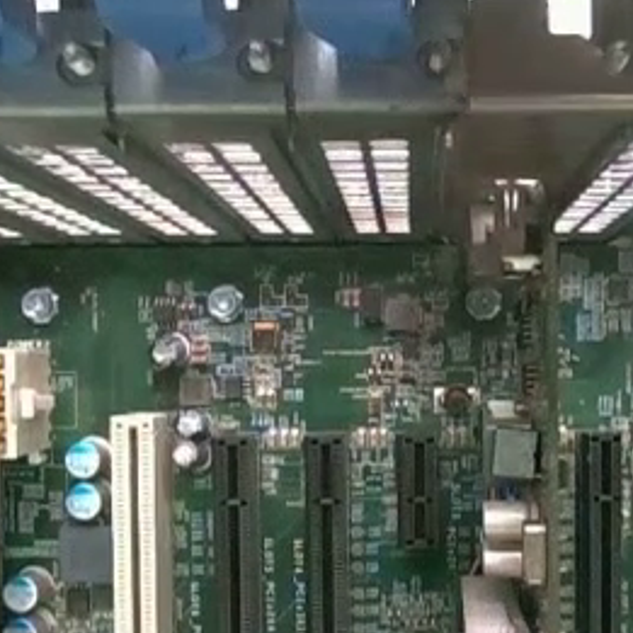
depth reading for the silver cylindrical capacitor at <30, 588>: 8.2 in
